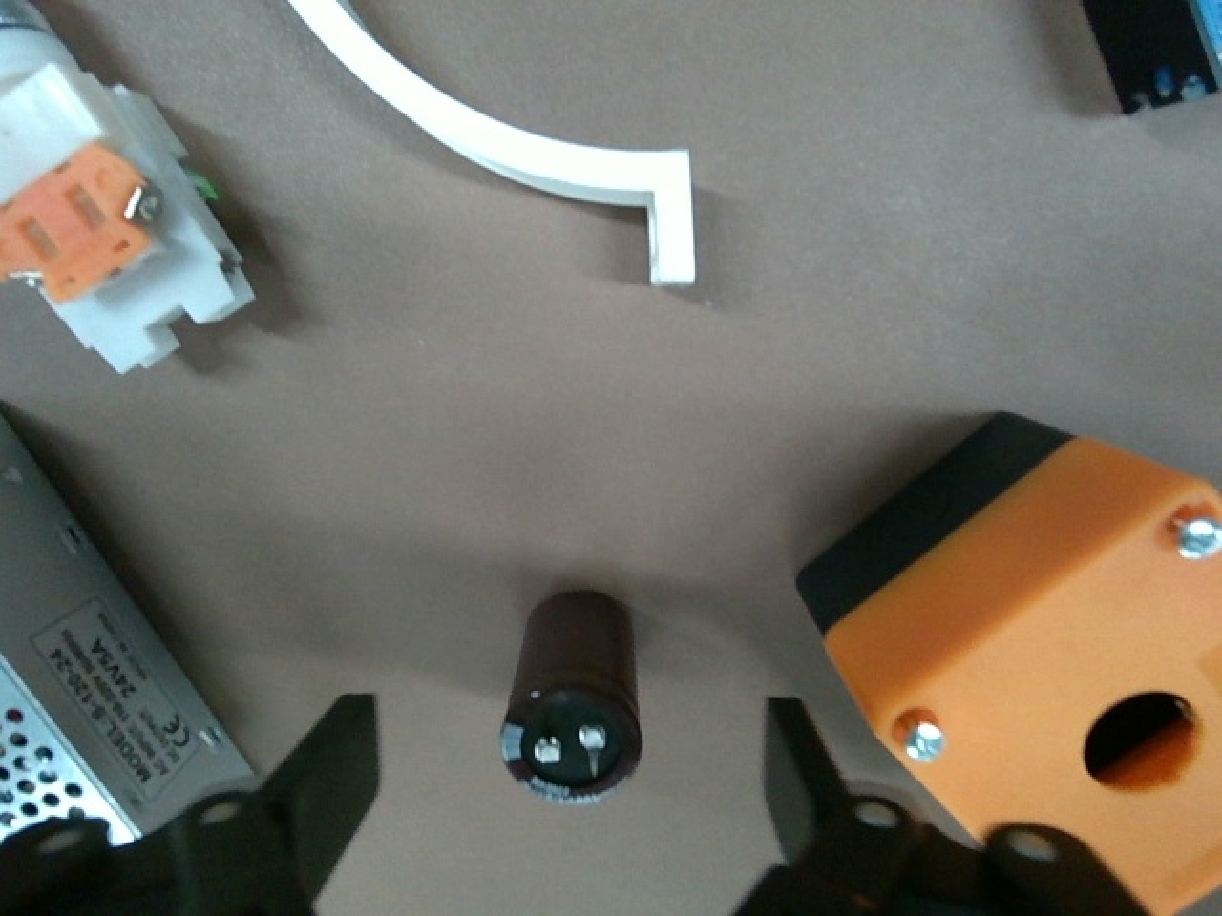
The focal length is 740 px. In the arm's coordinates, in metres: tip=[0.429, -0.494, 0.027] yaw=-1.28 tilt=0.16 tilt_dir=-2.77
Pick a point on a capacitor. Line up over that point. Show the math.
Capacitor: pixel (569, 733)
Going straight down, the gripper lands at: (570, 745)
Offset right in the image ≈ 0.001 m
Offset up in the image ≈ 0.009 m
Image right, in the arm's axes = (cos(yaw), sin(yaw)) = (cos(-1.28), sin(-1.28)) = (0.287, -0.958)
Image up, in the arm's axes = (-sin(yaw), cos(yaw)) = (0.958, 0.287)
Move = offset right × image right + offset up × image up = 0.001 × (0.287, -0.958) + 0.009 × (0.958, 0.287) = (0.009, 0.002) m
Target = tip + move = (0.429, -0.494) + (0.009, 0.002) = (0.438, -0.492) m
Length of the move = √(0.009² + 0.002²) = 0.009 m
Lined up before moving (within 0.02 m)? 0.009 < 0.02, so yes
